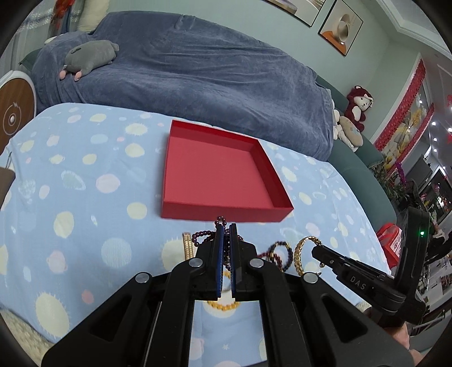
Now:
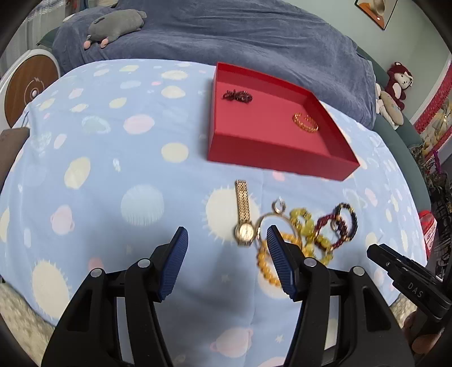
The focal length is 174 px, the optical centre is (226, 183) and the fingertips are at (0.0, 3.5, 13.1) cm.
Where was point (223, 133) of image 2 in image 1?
[170, 201]
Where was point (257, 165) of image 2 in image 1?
[201, 219]
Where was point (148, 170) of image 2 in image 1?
[118, 225]
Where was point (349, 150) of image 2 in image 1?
[286, 196]
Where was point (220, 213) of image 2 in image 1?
[172, 257]
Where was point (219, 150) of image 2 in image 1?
[170, 211]
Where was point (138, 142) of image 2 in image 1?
[108, 201]
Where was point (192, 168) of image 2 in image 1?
[150, 225]
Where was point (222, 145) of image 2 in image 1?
[170, 208]
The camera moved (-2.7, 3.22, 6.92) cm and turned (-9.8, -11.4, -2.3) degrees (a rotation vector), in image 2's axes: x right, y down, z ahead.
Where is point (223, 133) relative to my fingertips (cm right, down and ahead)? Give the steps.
Match in image 1: (170, 201)
Lens distortion: too large to triangulate
Depth ≈ 17.3 cm
Right of the camera = (x − centre x) × depth / focal length = (223 − 226) × 17.3 / 174 = -0.3 cm
Down from the camera = (y − centre y) × depth / focal length = (133 − 183) × 17.3 / 174 = -5.0 cm
From the fingertips = (right, down, depth) − fingertips = (-0.3, -5.0, 17.3) − (0.0, 3.5, 13.1) = (-0.3, -8.5, 4.2) cm
Between the fingers? no
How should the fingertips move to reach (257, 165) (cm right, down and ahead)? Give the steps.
Match in image 1: (201, 219)
Lens distortion: small
Without the rotation = (201, 219) rotated by (9.8, 11.4, 2.3) degrees = (235, 188)
Shift in y = 188 − 165 = 23 px
Pixels from centre = 188 − 183 = 5 px
Depth = (focal length × move down − pixels from centre × move ahead) / shift = (174 × 3.22 − 5 × 6.92) / 23 = (560.28 − 34.6) / 23 = 525.68 / 23 = 22.9 cm
Right of the camera = (x − centre x) × depth / focal length = (257 − 226) × 22.9 / 174 = 4.1 cm
Down from the camera = (y − centre y) × depth / focal length = (165 − 183) × 22.9 / 174 = -2.4 cm
From the fingertips = (right, down, depth) − fingertips = (4.1, -2.4, 22.9) − (0.0, 3.5, 13.1) = (4.1, -5.9, 9.8) cm
Between the fingers? no
